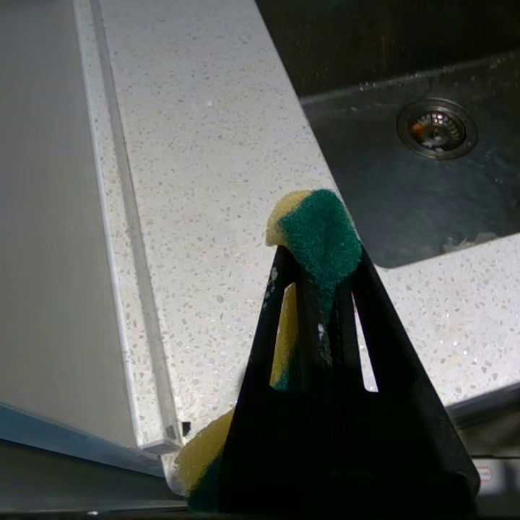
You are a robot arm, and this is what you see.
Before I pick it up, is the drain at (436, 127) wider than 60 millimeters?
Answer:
yes
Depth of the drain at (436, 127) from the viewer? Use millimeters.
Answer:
710 millimeters
